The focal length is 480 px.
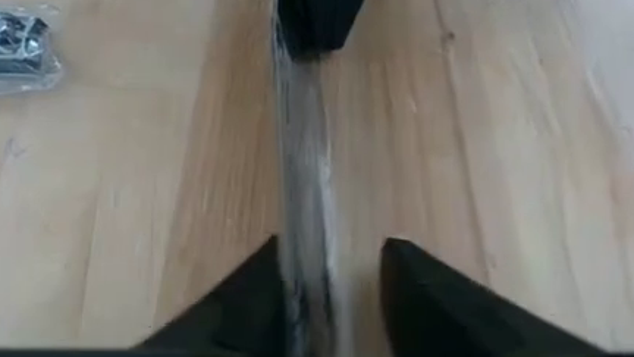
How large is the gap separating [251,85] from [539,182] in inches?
3.36

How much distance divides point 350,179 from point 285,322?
49 mm

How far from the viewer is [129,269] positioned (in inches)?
4.14

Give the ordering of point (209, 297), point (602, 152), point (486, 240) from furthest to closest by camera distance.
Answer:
point (602, 152) → point (486, 240) → point (209, 297)

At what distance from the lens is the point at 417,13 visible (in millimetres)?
164

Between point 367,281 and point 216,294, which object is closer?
point 216,294

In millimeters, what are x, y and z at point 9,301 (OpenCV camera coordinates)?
(-65, 26, 98)

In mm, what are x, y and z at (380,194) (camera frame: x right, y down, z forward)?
(16, 4, 125)

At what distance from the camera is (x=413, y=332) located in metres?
0.09

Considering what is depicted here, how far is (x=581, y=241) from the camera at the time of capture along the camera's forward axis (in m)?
0.13

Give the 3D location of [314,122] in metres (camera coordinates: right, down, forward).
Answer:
(-0.001, -0.016, 0.134)

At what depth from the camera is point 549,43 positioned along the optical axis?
0.545 feet

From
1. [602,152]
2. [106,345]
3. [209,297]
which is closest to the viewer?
[209,297]

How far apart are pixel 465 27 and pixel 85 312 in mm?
143

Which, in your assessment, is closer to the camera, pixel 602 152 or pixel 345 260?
pixel 345 260

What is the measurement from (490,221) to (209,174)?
0.07 m

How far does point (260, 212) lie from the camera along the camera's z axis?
0.385ft

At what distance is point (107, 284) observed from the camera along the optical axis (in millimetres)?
103

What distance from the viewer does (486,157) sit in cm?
13.7

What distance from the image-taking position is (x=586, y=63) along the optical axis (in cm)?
16.4

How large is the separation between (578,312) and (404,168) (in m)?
0.05

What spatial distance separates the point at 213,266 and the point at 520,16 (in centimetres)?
13.8

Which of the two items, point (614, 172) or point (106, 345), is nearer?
point (106, 345)
